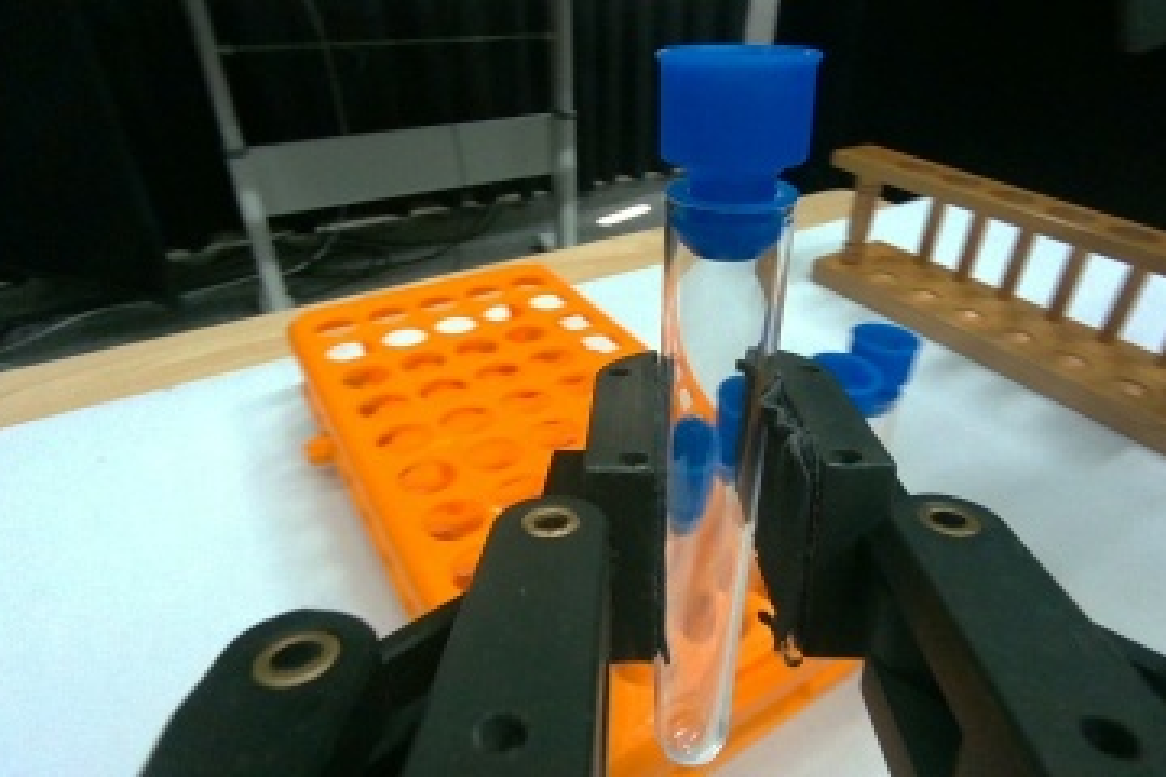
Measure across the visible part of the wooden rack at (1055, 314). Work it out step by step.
Real size: about 9.2 cm
Edge pixels: (1033, 389), (1087, 209)
Size in the image = sqrt((1087 - 1033)^2 + (389 - 209)^2) = 188 px
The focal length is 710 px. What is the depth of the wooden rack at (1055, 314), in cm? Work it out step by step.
Depth = focal length * real size / size in the image = 710 * 9.2 / 188 = 34.7 cm
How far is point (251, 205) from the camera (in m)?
1.486
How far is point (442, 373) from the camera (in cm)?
27.2
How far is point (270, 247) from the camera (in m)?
1.539
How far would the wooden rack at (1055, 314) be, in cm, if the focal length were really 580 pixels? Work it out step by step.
Depth = focal length * real size / size in the image = 580 * 9.2 / 188 = 28.4 cm
